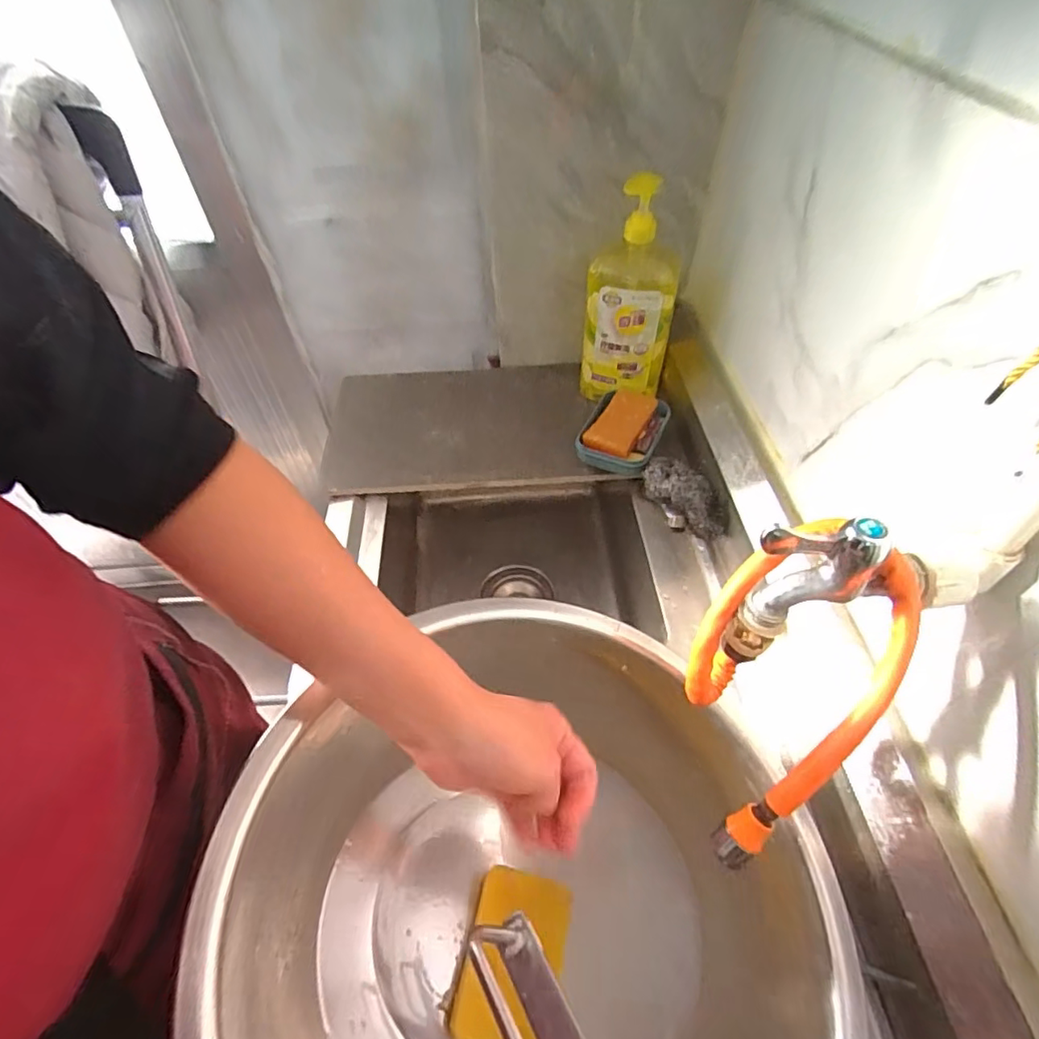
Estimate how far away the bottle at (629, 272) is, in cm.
72.4
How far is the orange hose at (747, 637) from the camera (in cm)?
35.2
